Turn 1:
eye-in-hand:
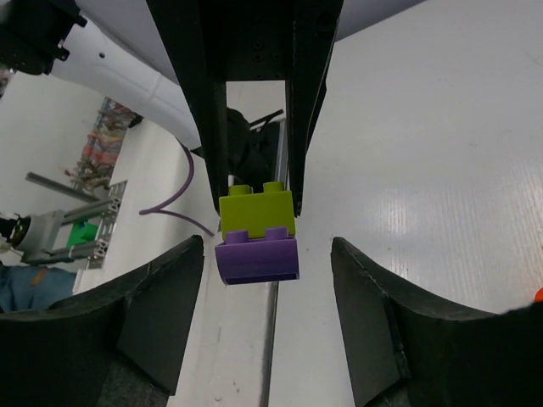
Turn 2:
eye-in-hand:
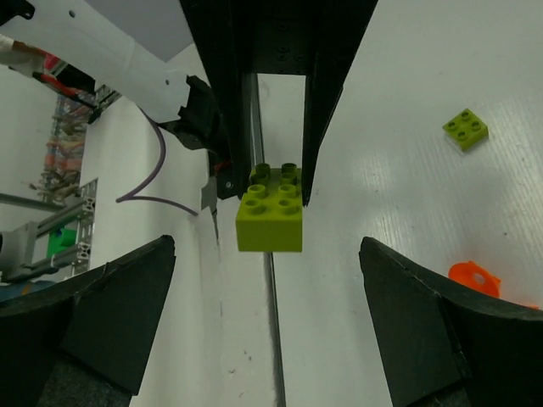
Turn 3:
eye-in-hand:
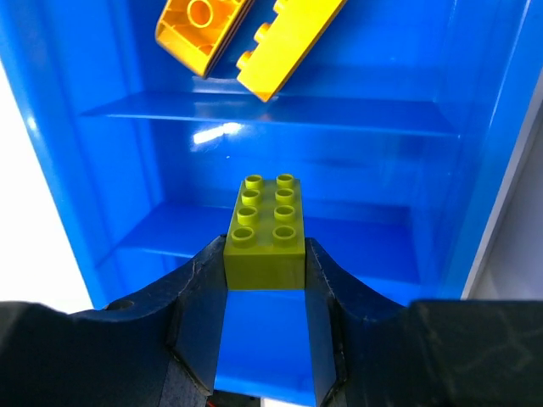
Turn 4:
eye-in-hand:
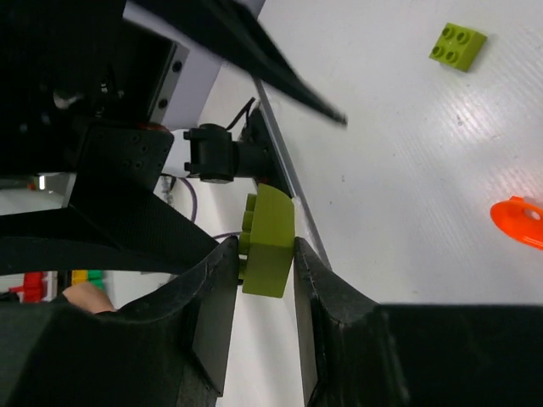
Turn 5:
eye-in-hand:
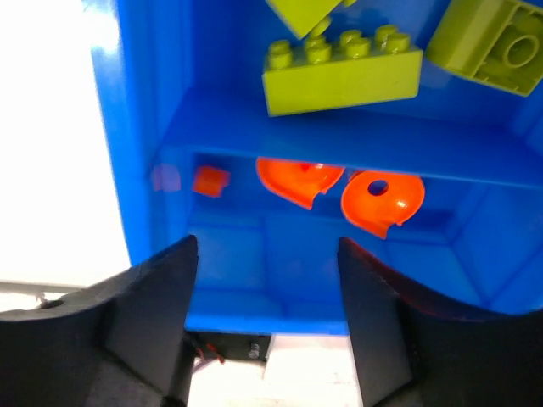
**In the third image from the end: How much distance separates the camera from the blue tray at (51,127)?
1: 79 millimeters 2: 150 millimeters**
2: 150 millimeters

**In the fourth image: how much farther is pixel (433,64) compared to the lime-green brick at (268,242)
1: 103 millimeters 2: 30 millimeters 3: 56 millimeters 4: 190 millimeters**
4: 190 millimeters

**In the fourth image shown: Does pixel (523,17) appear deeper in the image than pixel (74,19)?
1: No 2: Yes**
2: Yes

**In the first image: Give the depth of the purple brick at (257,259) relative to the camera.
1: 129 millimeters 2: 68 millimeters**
1: 129 millimeters

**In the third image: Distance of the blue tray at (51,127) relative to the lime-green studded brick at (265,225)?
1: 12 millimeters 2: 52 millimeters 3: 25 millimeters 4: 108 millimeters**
4: 108 millimeters

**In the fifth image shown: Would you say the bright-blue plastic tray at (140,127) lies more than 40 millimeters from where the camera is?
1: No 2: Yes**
2: Yes

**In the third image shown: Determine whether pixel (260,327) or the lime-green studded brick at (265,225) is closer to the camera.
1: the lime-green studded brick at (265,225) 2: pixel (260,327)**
1: the lime-green studded brick at (265,225)

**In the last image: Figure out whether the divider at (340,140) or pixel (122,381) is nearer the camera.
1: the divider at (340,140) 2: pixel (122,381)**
2: pixel (122,381)

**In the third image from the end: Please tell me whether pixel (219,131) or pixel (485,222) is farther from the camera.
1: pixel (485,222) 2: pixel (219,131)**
2: pixel (219,131)

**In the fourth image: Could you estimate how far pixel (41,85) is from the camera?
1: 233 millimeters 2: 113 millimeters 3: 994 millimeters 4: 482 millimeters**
2: 113 millimeters

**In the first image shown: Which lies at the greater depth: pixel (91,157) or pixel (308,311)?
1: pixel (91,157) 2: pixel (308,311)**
1: pixel (91,157)

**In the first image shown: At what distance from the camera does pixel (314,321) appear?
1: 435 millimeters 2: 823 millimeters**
1: 435 millimeters

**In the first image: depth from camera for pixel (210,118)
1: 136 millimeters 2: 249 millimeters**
1: 136 millimeters

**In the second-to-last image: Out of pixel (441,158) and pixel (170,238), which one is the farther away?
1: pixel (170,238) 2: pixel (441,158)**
2: pixel (441,158)

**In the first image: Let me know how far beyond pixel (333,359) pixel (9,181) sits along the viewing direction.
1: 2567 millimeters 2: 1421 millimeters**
2: 1421 millimeters

